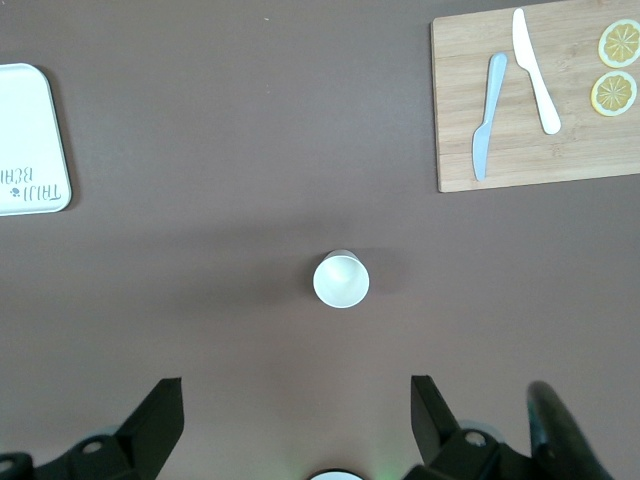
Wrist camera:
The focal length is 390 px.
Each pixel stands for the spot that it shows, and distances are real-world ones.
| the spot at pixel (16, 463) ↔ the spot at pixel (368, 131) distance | 54.0 cm. |
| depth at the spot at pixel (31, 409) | 69.2 cm. |
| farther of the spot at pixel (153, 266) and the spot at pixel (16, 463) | The spot at pixel (153, 266). |
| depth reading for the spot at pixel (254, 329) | 64.0 cm. |
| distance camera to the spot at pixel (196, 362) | 65.7 cm. |
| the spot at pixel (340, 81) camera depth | 55.6 cm. |
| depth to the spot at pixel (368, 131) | 56.9 cm. |
